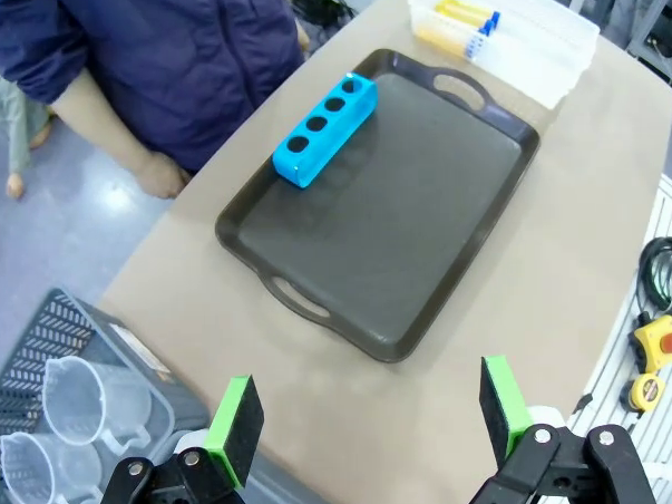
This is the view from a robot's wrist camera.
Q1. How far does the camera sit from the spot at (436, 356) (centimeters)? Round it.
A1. 45 cm

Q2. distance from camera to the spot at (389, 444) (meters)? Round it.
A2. 0.42 m

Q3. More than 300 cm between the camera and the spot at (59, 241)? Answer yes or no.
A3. no

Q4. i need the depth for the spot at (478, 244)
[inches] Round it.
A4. 18 in

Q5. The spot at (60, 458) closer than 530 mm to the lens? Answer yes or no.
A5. yes

